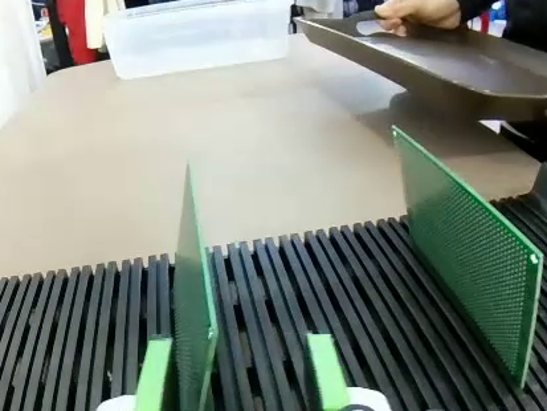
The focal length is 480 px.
> I want to know how far the spot at pixel (0, 371) is from the camera. I need it in centimetres. No need to be exact. Answer in a sentence.
I'd estimate 19 cm.
> I want to know how far the spot at pixel (486, 170) is from the camera. I need it in centimetres. No need to be exact. Answer in a sentence.
I'd estimate 38 cm.
> I want to know how far the spot at pixel (125, 207) is from the camera. I need it in centimetres. No need to be exact. Answer in a sentence.
I'd estimate 36 cm.
